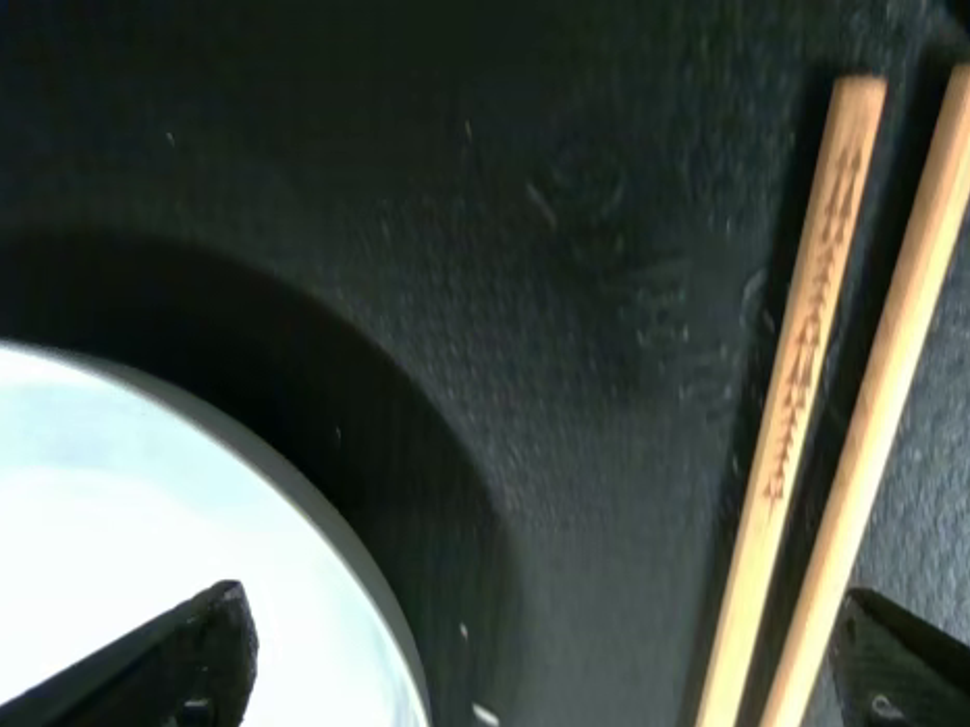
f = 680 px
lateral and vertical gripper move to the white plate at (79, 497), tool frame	0.108m left, then 0.022m down
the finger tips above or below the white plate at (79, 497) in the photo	below
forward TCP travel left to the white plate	0.060m
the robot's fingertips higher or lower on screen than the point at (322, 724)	higher
